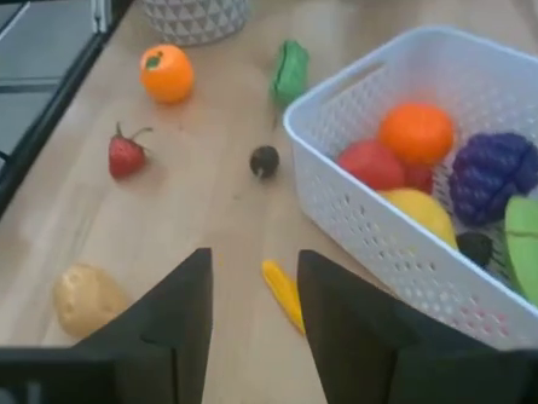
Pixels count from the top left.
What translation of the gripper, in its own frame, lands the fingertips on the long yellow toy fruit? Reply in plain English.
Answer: The three-part move needed to put the fingertips on the long yellow toy fruit is 1.2 inches to the right, 3.5 inches down and 5.1 inches forward.
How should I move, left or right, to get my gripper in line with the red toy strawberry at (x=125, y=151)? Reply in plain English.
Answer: With respect to the fingers, the red toy strawberry at (x=125, y=151) is located on the left.
